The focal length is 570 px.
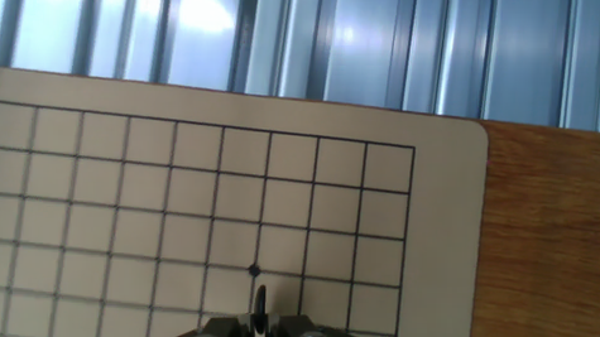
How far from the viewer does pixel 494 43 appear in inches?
11.54

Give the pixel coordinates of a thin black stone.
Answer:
(259,304)

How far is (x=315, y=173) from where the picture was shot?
281 millimetres

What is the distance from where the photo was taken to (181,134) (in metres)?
0.28

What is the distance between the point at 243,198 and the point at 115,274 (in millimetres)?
73

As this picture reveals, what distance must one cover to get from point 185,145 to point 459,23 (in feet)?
0.49

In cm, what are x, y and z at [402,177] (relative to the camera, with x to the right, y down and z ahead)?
(5.0, 0.4, 28.4)

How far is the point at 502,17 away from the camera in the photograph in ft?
0.96

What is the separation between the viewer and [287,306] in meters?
0.28

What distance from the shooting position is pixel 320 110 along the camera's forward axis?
0.928 feet

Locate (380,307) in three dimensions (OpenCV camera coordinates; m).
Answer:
(0.039, 0.068, 0.281)

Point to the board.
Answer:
(89,184)

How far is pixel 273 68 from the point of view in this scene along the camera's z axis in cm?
28.8

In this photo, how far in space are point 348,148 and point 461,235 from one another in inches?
2.75

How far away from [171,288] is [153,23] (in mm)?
133

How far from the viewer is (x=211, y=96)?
0.28m
